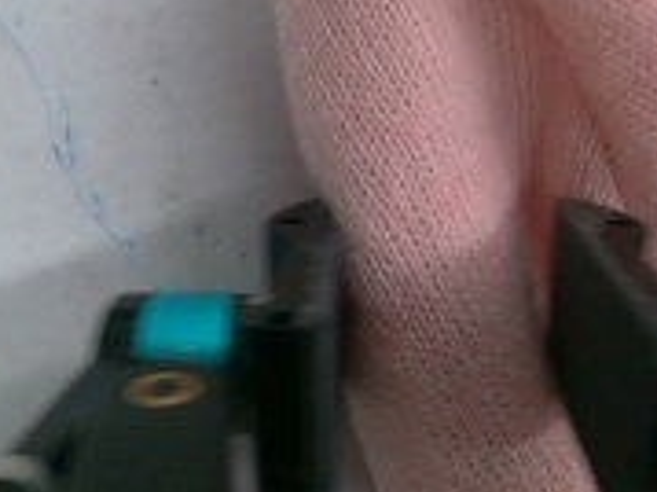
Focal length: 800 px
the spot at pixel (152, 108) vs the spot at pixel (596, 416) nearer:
The spot at pixel (596, 416).
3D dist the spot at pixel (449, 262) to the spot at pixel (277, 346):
2.5 centimeters.
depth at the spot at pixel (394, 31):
8.9 centimeters.
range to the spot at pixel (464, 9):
9.4 centimeters.
